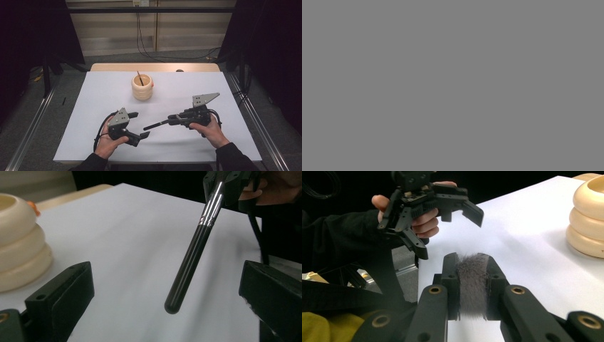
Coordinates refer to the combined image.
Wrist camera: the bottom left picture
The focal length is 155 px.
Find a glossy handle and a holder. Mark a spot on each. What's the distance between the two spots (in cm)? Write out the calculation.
Glossy handle: at (192, 254), depth ≈ 12.2 cm
Holder: at (18, 242), depth ≈ 18.4 cm
Offset in the image plane ≈ 19.3 cm
Depth offset = 18.4 - 12.2 = 6.2 cm
Straight-line distance = √(offset in the image plane² + depth offset²) = √(19.3² + 6.2²) = 20.3 cm
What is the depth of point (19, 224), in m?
0.177
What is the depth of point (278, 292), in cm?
6.6
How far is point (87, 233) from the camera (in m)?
0.324
